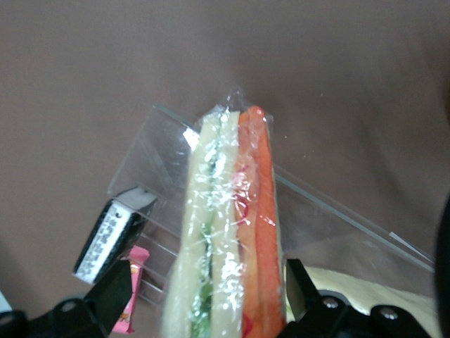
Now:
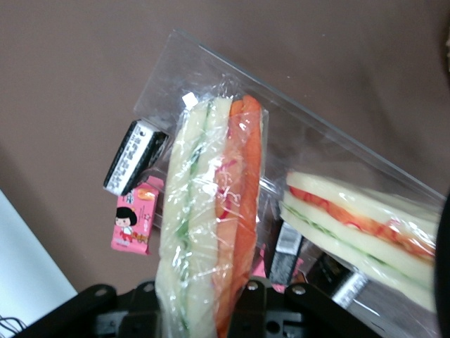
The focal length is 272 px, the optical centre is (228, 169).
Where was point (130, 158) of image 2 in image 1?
[104, 241]
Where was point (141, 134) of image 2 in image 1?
[117, 215]
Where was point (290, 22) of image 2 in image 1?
[286, 82]
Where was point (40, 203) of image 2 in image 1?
[18, 267]
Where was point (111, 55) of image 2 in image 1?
[99, 114]
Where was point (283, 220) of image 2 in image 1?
hidden
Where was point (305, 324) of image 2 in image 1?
on the gripper
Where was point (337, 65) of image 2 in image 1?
[338, 124]
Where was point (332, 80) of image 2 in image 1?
[333, 140]
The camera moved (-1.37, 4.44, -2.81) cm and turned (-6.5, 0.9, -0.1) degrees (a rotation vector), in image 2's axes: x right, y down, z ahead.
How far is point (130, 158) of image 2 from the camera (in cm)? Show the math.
Match in image 1: (104, 241)
Lens distortion: small
Without the rotation = (104, 241) rotated by (6.5, -0.9, 0.1) degrees = (102, 209)
Parallax in y = 209 - 158 = 51 px
Pixels from centre = 209 - 169 = 40 px
Depth = (focal length * move down - pixels from centre * move ahead) / parallax = (272 * 4.44 - 40 * (-2.81)) / 51 = (1207.68 - (-112.4)) / 51 = 1320.08 / 51 = 25.9 cm
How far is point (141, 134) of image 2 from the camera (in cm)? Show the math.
Match in image 1: (117, 215)
Lens distortion: small
Without the rotation = (117, 215) rotated by (6.5, -0.9, 0.1) degrees = (113, 184)
Parallax in y = 184 - 134 = 50 px
Pixels from centre = 184 - 169 = 15 px
Depth = (focal length * move down - pixels from centre * move ahead) / parallax = (272 * 4.44 - 15 * (-2.81)) / 50 = (1207.68 - (-42.15)) / 50 = 1249.83 / 50 = 25.0 cm
